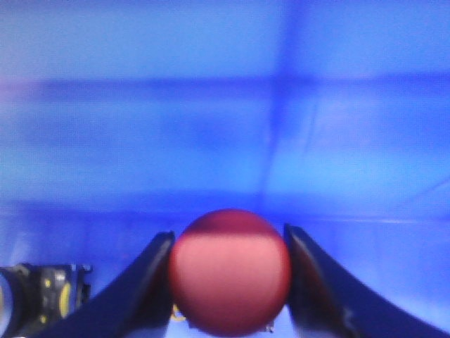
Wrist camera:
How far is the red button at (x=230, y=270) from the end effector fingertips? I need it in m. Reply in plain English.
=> Right now, the red button at (x=230, y=270) is 0.021 meters from the gripper tips.
